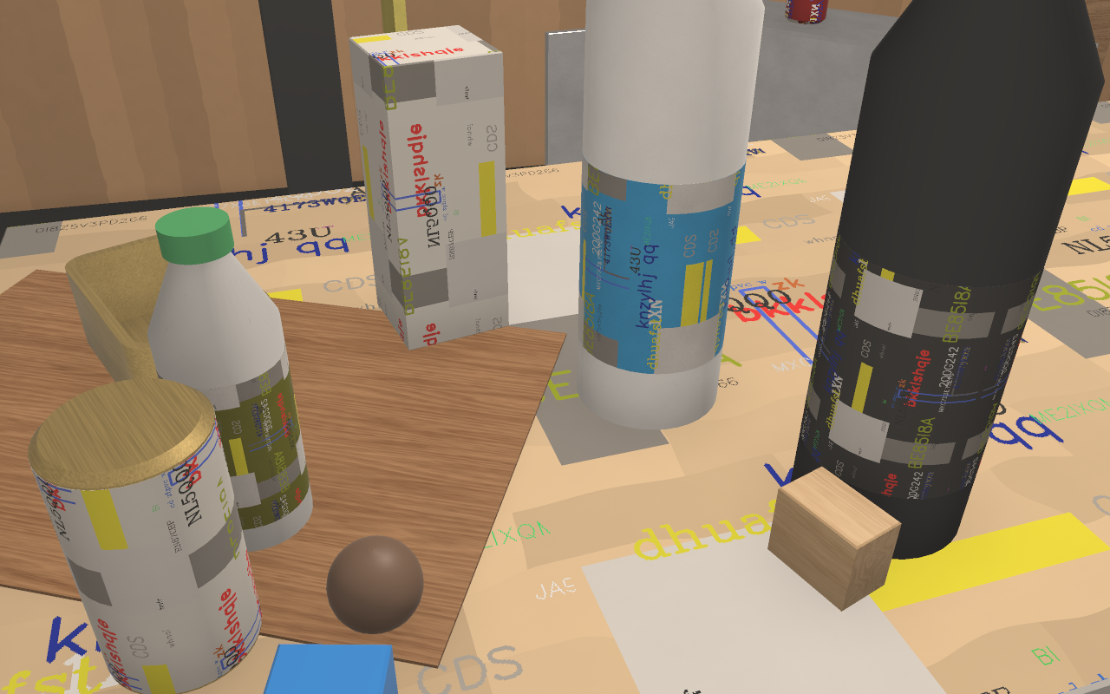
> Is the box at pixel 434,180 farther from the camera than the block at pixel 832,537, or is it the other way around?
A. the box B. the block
A
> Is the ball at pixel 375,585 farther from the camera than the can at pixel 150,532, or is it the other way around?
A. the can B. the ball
B
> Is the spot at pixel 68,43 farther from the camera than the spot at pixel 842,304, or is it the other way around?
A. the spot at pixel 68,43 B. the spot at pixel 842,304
A
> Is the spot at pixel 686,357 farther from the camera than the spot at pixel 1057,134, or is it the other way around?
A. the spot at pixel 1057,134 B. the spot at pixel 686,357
B
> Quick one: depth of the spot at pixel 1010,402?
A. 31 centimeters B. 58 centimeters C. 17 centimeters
B
